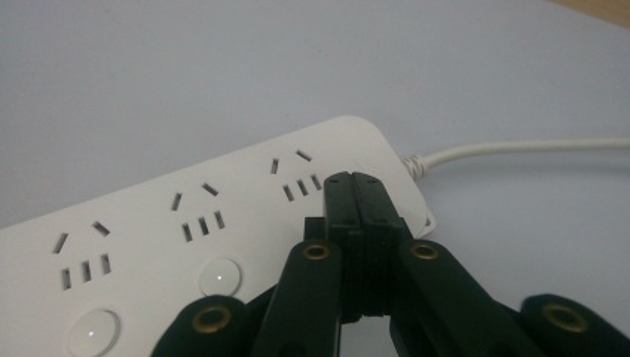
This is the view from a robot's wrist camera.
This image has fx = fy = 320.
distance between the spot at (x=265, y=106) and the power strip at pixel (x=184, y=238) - 98 mm
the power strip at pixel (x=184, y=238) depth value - 126 mm
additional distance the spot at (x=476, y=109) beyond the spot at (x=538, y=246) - 41 mm
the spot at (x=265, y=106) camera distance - 195 mm
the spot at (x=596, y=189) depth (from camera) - 186 mm
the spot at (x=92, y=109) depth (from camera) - 183 mm
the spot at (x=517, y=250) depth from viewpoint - 165 mm
